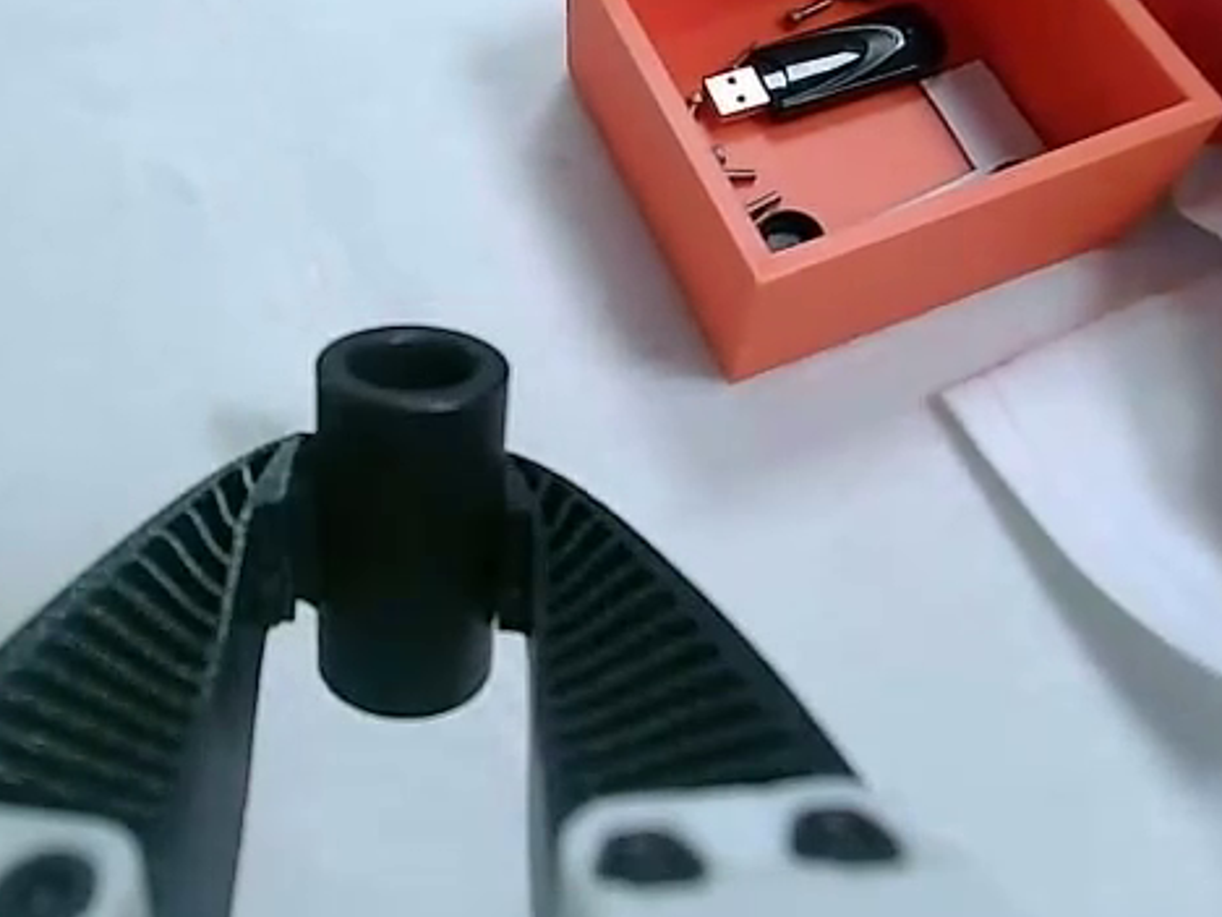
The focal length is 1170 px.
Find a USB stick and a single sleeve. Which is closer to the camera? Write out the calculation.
USB stick: pixel (826, 69), depth ≈ 29.1 cm
Single sleeve: pixel (413, 424), depth ≈ 12.1 cm
Comparison: 12.1 < 29.1
Closer to the camera: single sleeve
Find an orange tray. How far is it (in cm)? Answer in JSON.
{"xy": [943, 228], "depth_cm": 23.5}
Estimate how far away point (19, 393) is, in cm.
29.3
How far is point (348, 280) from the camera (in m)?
0.30
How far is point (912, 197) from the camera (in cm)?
28.3
